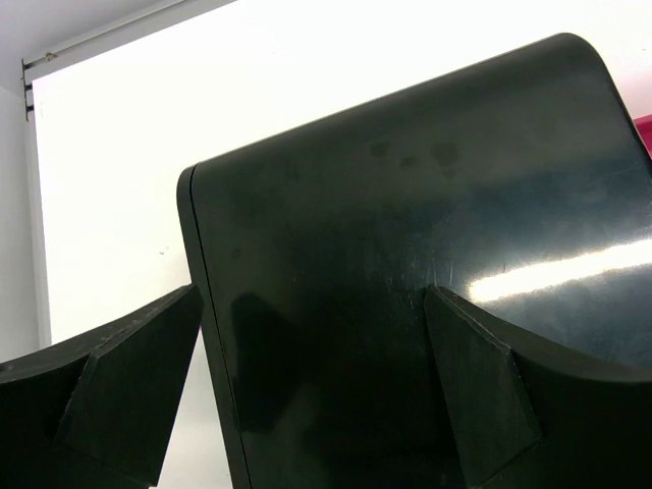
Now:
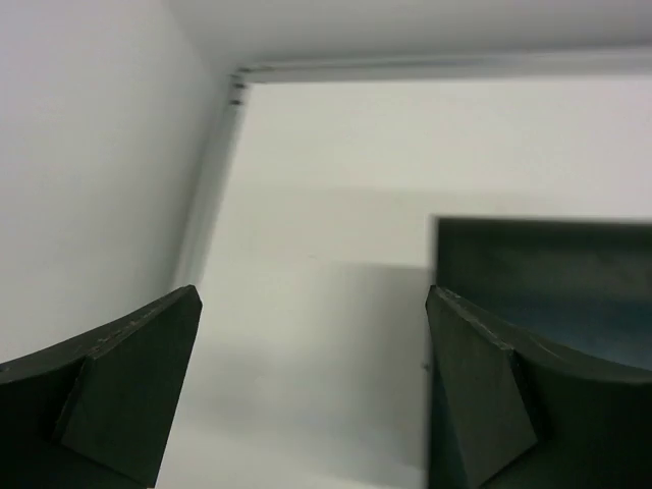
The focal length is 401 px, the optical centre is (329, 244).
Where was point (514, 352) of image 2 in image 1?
on the gripper
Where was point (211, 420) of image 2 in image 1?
hidden
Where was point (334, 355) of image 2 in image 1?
hidden
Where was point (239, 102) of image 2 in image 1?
[31, 107]
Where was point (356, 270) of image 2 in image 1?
hidden
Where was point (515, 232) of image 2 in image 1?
[276, 151]
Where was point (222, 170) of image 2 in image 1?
[37, 192]
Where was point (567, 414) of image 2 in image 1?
on the gripper
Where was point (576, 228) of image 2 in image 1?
[346, 118]
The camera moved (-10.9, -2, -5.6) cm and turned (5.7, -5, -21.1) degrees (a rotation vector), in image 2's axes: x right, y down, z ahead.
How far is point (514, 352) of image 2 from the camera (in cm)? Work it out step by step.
Match in image 1: it moves with the camera, so can't triangulate
Depth by eye ≈ 8.3 cm
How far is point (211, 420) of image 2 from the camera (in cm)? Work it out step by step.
Match in image 1: hidden, so can't triangulate
Depth by eye ≈ 41.7 cm
